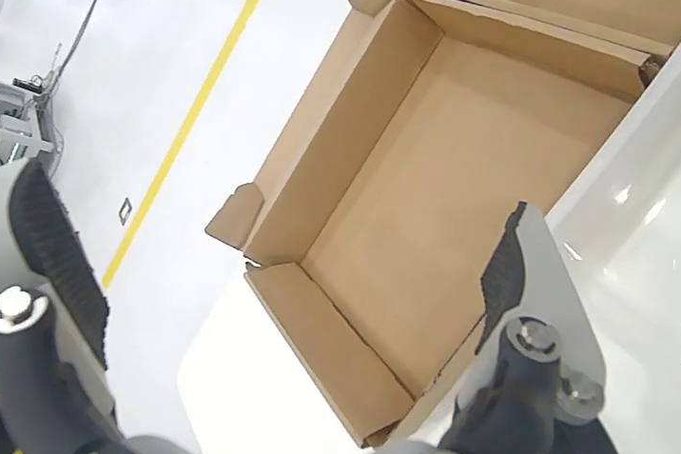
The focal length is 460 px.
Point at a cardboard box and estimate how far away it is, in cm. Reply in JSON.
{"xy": [441, 111], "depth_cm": 42.6}
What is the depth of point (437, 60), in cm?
44.3
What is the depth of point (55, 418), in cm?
6.8
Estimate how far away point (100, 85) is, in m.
3.243
